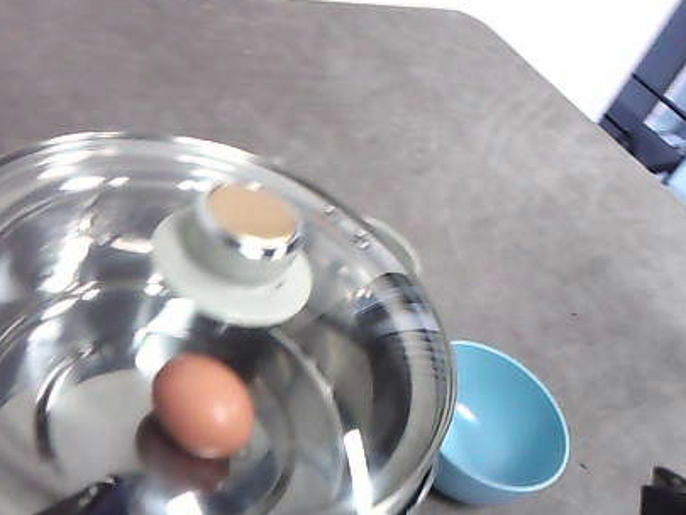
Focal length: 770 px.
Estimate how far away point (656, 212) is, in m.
0.939
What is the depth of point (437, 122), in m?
0.865
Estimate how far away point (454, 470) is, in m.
0.460
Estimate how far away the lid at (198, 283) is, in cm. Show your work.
Real size ≈ 18.7 cm
Edges: (133, 479), (242, 153)
Apparent size = √((242 - 133)² + (479 - 153)²) = 344 px
Distance from the camera = focal length · real size / apparent size = 770 · 18.7 / 344 = 41.9 cm
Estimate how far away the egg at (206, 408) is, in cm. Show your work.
Real size ≈ 6.0 cm
Edges: (164, 365), (244, 446)
Apparent size = √((244 - 164)² + (446 - 365)²) = 114 px
Distance from the camera = focal length · real size / apparent size = 770 · 6.0 / 114 = 40.5 cm
